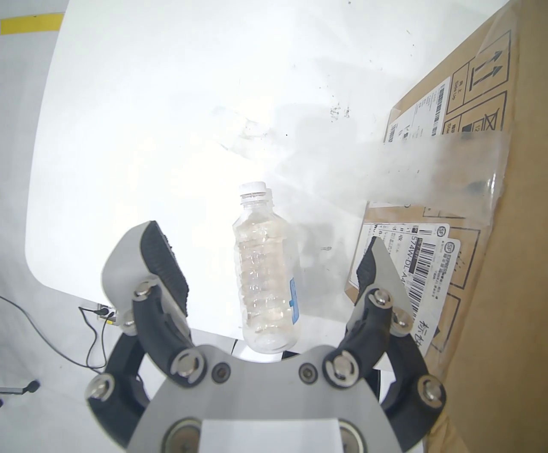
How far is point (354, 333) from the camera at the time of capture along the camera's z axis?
72mm

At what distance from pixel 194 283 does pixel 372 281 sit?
9.36 inches

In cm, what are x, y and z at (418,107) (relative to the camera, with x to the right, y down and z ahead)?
(14.1, -11.3, 18.1)

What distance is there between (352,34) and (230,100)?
169 millimetres

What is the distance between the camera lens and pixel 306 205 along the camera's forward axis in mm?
258

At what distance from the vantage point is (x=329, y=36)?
235 millimetres

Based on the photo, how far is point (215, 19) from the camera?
23.9 cm

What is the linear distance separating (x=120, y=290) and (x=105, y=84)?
1.038 ft

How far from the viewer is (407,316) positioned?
0.278ft

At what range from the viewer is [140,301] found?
7.3 cm

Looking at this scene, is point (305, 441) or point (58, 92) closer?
point (305, 441)

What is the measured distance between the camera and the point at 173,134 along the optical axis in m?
0.256

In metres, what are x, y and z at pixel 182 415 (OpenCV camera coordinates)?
(-0.022, 0.048, 0.049)

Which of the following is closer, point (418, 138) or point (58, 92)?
point (418, 138)

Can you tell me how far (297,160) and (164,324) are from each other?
0.752 feet

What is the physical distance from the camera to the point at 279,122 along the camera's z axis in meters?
0.249

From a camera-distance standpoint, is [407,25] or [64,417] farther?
[64,417]

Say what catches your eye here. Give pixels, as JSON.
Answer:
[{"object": "box", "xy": [513, 213]}, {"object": "clear water bottle", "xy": [266, 266]}]
